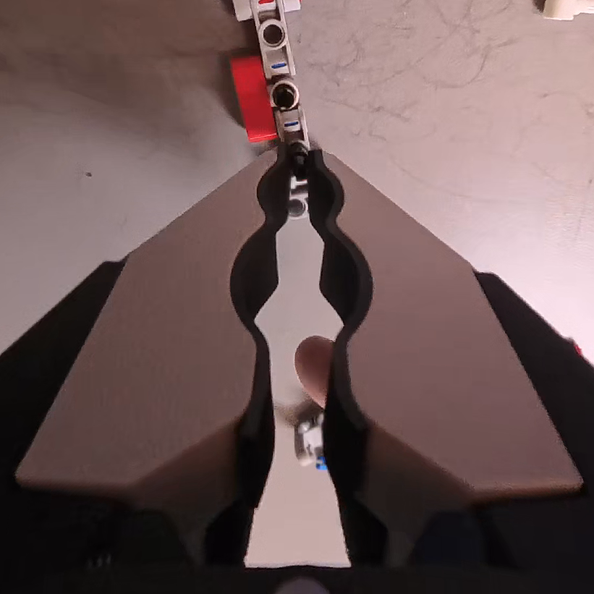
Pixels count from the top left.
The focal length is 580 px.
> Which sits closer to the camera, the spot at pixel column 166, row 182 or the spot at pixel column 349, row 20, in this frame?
The spot at pixel column 349, row 20
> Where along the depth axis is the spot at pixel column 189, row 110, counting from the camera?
About 15.6 cm
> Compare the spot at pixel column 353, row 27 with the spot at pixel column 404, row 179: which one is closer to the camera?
The spot at pixel column 353, row 27
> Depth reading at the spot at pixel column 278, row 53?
About 14.2 cm
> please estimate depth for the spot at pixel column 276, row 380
About 21.1 cm
